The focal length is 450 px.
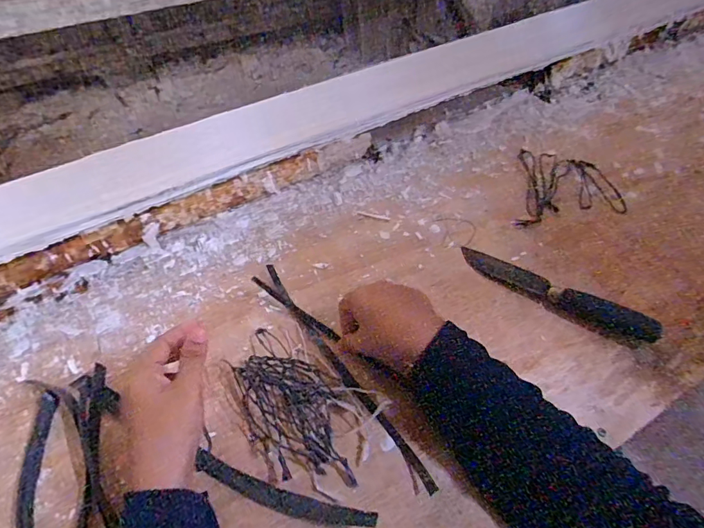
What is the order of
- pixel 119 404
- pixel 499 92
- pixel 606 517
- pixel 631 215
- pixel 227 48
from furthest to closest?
1. pixel 227 48
2. pixel 499 92
3. pixel 631 215
4. pixel 119 404
5. pixel 606 517

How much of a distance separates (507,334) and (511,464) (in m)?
0.14

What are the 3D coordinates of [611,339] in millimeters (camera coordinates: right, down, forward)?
(269, 78, 457)

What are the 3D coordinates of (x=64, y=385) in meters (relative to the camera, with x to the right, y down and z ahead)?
(-0.266, 0.113, 0.423)

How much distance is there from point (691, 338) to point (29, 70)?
2.29 m

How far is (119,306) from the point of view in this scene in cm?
48.9

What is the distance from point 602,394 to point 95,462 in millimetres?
463

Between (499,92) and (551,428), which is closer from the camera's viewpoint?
(551,428)

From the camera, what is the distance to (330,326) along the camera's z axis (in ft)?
1.54

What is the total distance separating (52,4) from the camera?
3.421 feet

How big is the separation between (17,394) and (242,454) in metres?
0.23

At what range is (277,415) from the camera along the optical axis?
0.41 meters

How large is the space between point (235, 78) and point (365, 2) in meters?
0.71

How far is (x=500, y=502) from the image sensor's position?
368 millimetres

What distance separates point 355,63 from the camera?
229.7cm

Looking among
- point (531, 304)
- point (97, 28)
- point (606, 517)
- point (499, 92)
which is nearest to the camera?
point (606, 517)

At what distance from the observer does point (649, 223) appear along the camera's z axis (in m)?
0.56

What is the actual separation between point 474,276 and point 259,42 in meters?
2.06

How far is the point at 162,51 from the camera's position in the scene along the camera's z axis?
204.2 centimetres

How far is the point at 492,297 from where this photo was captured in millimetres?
496

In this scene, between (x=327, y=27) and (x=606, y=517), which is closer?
(x=606, y=517)

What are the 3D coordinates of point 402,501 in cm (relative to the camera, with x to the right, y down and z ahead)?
(4.2, 19.5, 36.5)

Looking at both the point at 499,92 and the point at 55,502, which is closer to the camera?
the point at 55,502
